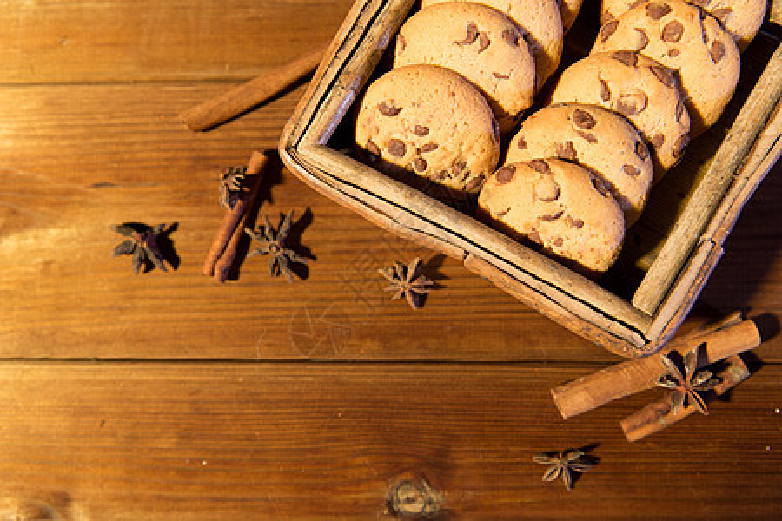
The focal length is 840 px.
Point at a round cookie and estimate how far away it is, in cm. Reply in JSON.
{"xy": [589, 150], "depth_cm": 30.3}
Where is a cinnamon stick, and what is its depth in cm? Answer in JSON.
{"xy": [650, 369], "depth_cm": 34.8}
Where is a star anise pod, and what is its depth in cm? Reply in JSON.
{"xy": [277, 247], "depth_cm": 35.3}
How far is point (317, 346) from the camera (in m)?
0.36
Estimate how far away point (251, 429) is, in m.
0.35
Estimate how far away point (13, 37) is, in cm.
38.2
